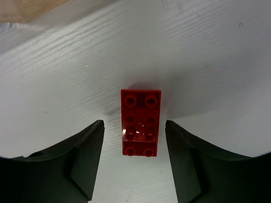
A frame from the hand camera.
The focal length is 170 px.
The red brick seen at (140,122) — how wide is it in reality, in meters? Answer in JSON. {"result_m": 0.031}
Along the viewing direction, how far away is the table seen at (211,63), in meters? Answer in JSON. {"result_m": 0.136}
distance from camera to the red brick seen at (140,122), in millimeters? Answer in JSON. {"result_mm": 139}
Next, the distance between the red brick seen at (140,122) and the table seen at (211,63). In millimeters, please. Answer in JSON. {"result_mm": 76}
